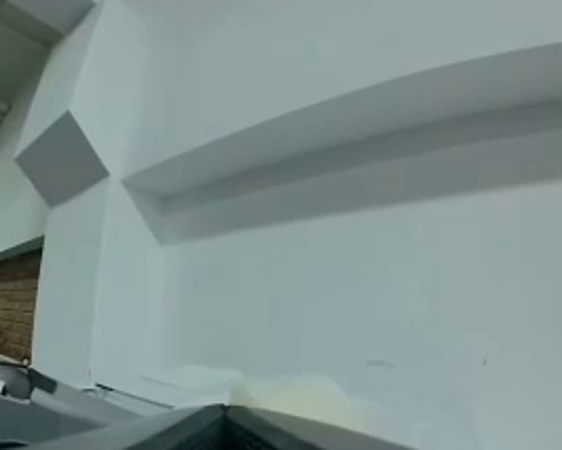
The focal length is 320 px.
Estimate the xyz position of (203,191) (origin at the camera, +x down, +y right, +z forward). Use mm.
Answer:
(-94, -208, 851)

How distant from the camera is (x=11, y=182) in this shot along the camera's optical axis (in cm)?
150.1

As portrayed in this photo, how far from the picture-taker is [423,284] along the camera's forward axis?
53.9cm

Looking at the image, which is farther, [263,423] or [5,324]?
[5,324]

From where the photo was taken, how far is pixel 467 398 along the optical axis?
1.469 feet

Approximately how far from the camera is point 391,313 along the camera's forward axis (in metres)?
0.55

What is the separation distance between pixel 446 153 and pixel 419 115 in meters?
0.09

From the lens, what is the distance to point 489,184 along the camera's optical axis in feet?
1.74

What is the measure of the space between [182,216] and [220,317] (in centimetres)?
31.6

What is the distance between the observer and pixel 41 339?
75.9 centimetres

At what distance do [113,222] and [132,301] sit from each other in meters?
0.21

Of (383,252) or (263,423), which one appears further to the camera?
(383,252)

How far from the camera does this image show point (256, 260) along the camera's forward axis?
2.328 feet

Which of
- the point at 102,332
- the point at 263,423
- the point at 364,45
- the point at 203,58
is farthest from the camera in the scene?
the point at 203,58

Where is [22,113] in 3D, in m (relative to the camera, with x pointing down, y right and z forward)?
(-0.866, -1.842, 1.828)

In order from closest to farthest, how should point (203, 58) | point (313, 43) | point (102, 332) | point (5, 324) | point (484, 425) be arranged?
1. point (484, 425)
2. point (313, 43)
3. point (102, 332)
4. point (203, 58)
5. point (5, 324)

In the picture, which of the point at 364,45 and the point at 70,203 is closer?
the point at 364,45

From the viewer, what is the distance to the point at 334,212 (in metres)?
0.66

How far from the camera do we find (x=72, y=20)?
0.94 meters

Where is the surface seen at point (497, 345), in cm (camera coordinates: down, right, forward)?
(18.5, 35.5, 45.5)

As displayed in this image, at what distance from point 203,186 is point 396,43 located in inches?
22.62

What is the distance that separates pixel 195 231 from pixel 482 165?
2.194 ft

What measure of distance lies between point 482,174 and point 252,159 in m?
0.48
